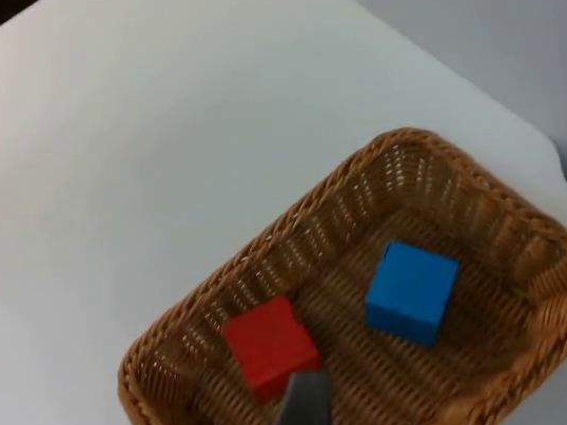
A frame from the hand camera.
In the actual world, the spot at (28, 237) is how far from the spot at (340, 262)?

Best guess: 10.6in.

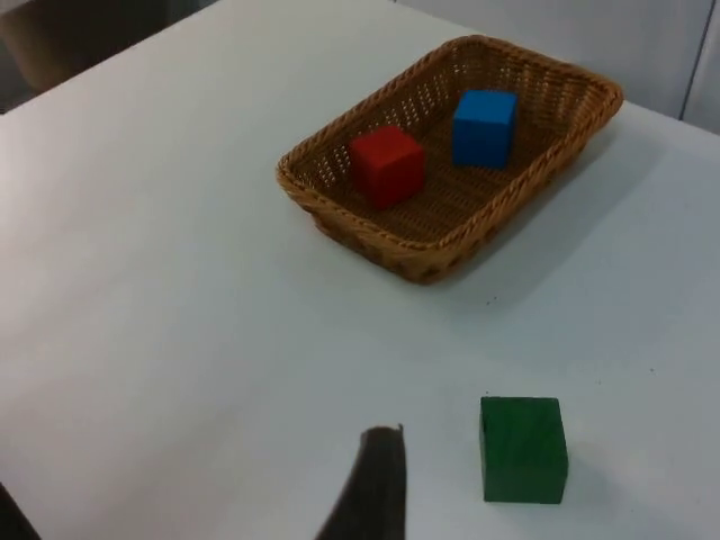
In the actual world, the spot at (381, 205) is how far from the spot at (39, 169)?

Best guess: 15.2in.

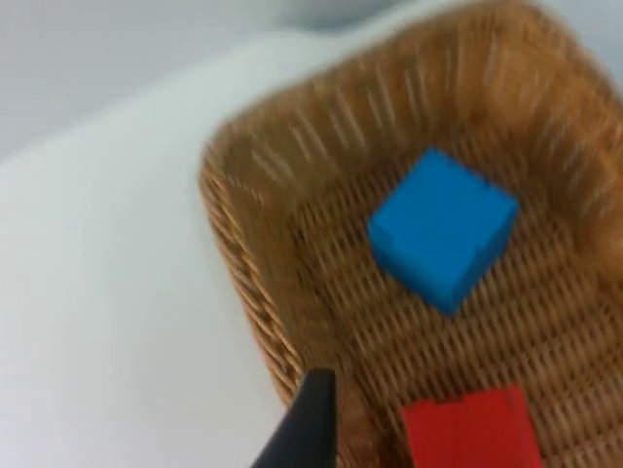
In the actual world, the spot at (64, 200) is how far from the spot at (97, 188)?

Best guess: 0.9in.

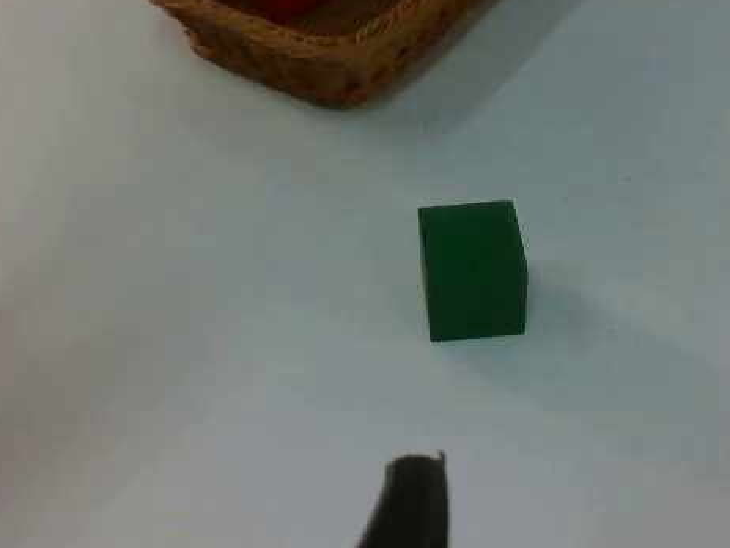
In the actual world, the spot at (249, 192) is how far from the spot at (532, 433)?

Best guess: 9.0in.

